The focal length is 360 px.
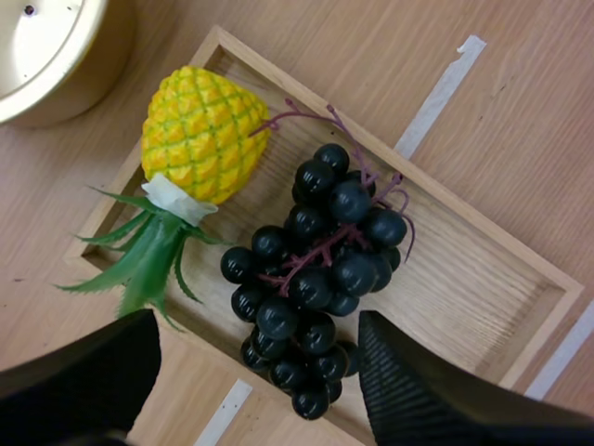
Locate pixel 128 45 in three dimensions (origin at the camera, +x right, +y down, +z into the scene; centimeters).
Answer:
(-10.2, -10.8, 21.2)

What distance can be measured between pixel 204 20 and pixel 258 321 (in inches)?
7.16

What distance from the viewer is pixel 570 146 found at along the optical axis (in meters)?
0.223

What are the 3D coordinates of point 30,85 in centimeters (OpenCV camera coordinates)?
(-11.5, -6.0, 15.3)

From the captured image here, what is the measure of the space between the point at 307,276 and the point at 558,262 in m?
0.172

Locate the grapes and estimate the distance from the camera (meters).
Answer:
[316,280], 0.172 meters

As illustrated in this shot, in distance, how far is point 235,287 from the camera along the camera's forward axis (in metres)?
0.224

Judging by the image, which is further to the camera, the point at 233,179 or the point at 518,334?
the point at 518,334

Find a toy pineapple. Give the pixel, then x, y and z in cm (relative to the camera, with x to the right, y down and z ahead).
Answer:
[200, 135], at (-4.4, -4.1, 16.0)

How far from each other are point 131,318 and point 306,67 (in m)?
0.179

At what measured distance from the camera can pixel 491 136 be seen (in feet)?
0.732

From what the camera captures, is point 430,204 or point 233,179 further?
point 430,204

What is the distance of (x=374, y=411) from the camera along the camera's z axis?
0.096 meters

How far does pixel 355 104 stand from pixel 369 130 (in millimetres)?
18

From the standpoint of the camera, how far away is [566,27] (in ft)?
0.714

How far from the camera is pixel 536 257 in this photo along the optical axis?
205 mm

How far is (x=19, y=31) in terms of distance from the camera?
0.218m

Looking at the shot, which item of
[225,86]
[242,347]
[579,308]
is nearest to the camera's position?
[225,86]

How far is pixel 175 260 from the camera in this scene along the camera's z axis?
0.194m
